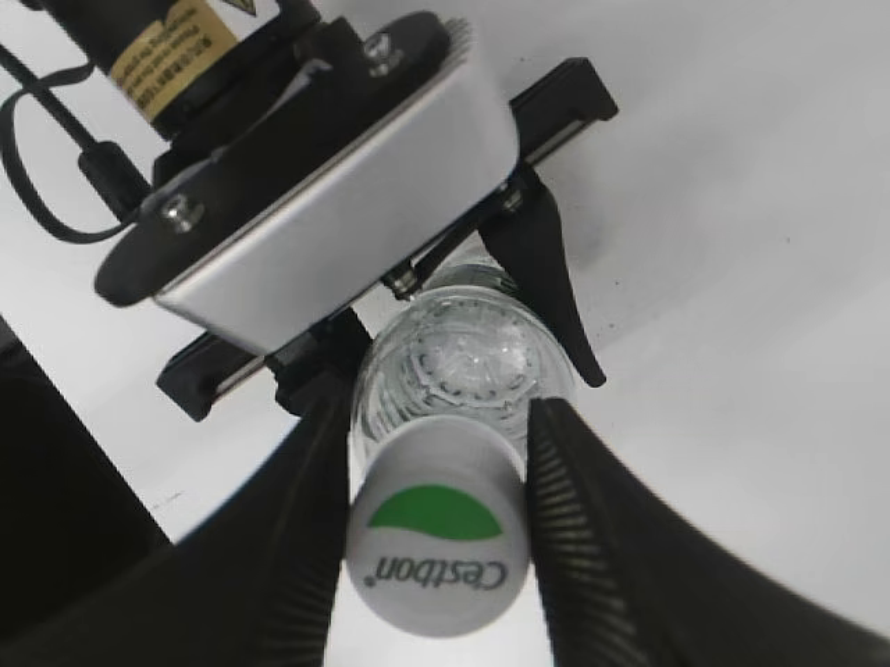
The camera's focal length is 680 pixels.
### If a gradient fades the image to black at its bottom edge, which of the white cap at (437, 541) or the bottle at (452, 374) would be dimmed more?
the white cap

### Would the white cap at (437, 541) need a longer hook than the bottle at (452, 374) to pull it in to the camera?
no

